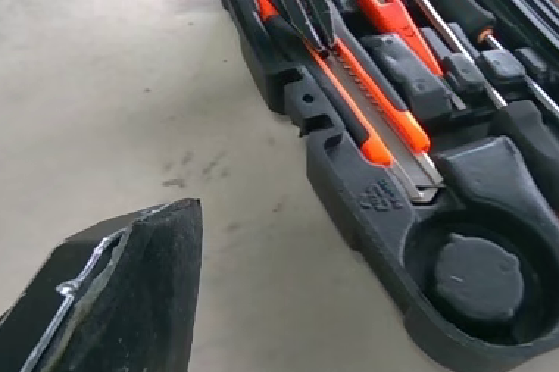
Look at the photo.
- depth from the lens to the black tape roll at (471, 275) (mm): 207
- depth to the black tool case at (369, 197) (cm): 21.4
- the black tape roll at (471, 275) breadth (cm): 3.2
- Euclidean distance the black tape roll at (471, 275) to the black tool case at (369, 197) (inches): 1.8
